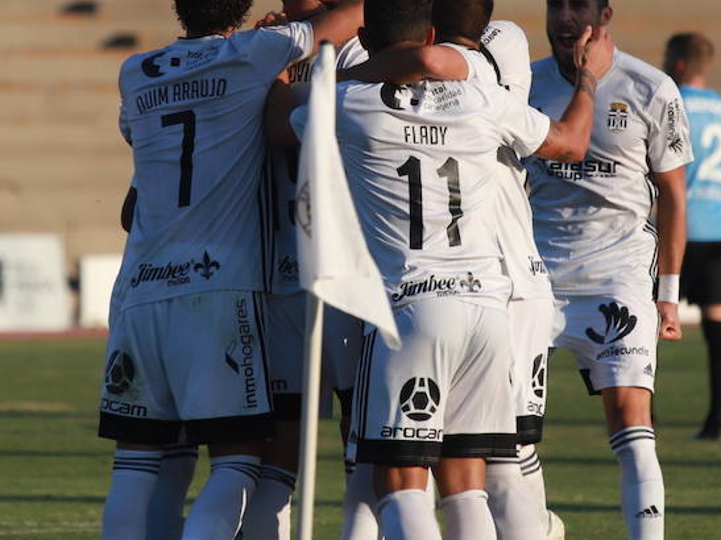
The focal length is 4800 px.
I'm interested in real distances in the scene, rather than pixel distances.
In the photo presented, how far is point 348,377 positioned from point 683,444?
54.6ft

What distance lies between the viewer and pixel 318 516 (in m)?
24.1

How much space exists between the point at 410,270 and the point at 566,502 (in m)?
11.3

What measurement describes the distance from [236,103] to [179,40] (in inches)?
31.9

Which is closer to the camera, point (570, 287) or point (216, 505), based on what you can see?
point (216, 505)

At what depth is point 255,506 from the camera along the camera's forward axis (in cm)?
1466

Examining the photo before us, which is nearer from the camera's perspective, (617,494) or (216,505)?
(216,505)

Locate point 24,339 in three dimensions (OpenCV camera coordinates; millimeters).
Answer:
(-4138, 852, 59077)

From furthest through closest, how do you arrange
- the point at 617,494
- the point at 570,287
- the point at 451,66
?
the point at 617,494, the point at 570,287, the point at 451,66

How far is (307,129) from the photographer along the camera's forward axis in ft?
36.2

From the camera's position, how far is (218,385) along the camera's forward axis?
46.1ft

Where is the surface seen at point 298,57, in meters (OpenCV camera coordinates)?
(-0.18, -0.63, 14.23)

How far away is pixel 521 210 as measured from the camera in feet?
47.7

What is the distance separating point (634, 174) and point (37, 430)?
55.9ft

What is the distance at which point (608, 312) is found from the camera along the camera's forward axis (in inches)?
657

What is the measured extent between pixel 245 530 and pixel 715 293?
16.5 meters

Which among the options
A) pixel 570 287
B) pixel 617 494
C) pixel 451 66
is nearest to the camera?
pixel 451 66

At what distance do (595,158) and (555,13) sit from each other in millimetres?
1027

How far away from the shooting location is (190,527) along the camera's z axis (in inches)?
555

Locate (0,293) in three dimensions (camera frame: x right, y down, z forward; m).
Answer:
(-4.70, 0.30, 62.69)

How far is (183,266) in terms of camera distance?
14220 millimetres

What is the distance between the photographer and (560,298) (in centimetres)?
1682

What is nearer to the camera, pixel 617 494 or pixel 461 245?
pixel 461 245
